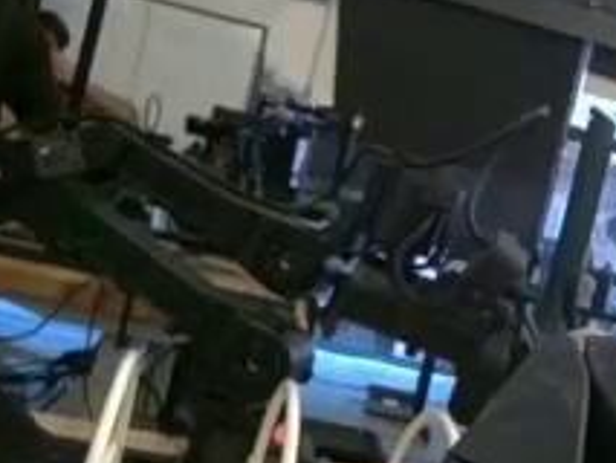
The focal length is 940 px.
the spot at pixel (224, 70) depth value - 433.6 centimeters
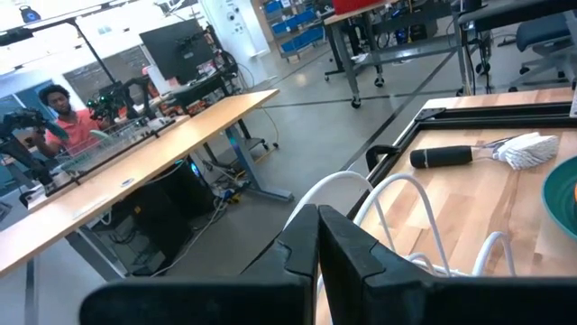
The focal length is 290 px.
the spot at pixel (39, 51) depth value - 252.3 centimeters
